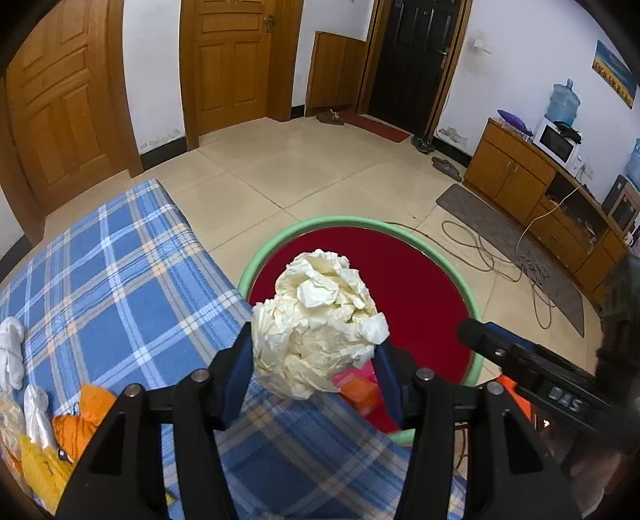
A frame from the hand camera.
**Question:** Which of pixel (220, 359) and pixel (241, 97) is the camera farther from?
**Answer:** Pixel (241, 97)

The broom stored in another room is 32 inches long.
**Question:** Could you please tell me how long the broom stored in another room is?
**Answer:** The broom is 32 inches long.

**Question:** How far does the camera sit from the crumpled cream paper ball near (320, 320)?
**Answer:** 98 millimeters

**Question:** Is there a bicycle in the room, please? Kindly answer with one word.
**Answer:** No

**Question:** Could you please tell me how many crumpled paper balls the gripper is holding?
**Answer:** Just one.

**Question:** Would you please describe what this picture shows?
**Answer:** A black gripper holds a crumpled cream paper ball beside a blue plaid cloth and above a red round container with a green rim, in a tiled room with wooden doors and cabinets.

